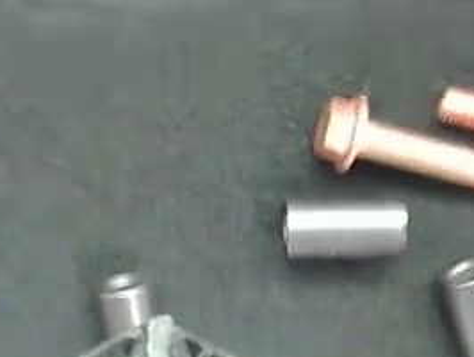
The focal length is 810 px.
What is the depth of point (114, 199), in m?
0.231
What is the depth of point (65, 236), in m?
0.233
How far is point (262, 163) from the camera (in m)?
0.229
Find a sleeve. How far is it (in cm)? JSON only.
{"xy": [123, 304], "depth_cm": 23.1}
